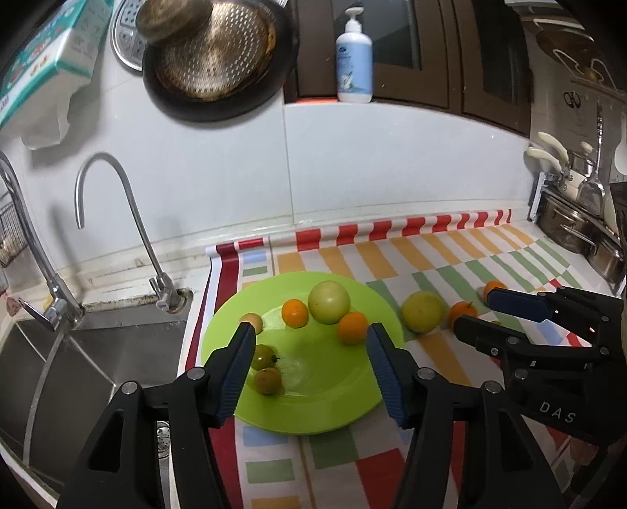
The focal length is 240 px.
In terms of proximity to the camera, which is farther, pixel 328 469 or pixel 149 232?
pixel 149 232

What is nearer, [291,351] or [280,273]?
[291,351]

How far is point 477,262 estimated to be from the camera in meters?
0.364

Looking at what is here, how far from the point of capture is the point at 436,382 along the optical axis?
6.8cm

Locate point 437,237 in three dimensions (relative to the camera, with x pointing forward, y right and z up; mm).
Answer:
(439, 258, 58)

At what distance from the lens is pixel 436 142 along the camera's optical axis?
14.52 inches

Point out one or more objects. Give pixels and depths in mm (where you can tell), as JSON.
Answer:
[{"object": "pale green fruit", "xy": [328, 301], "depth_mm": 262}, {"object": "steel sink", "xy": [90, 352]}, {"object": "soap bottle", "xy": [354, 58]}, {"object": "yellow-green fruit", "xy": [424, 311], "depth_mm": 238}, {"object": "lime green plate", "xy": [333, 395], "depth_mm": 201}]

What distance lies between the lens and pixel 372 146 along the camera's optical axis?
14.16 inches

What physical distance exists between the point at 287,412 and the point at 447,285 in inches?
11.22

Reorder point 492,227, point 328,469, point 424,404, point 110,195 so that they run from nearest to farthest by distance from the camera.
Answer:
point 424,404
point 328,469
point 110,195
point 492,227

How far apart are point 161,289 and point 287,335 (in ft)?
0.697

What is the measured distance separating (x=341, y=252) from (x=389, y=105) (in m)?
0.278

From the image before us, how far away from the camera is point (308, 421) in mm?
173

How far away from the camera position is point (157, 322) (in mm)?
319

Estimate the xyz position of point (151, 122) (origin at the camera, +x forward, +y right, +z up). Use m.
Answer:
(0.260, -0.244, 0.221)

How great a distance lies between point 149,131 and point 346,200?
35.7 cm

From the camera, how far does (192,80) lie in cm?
21.4

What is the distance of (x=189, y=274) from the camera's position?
0.391 metres
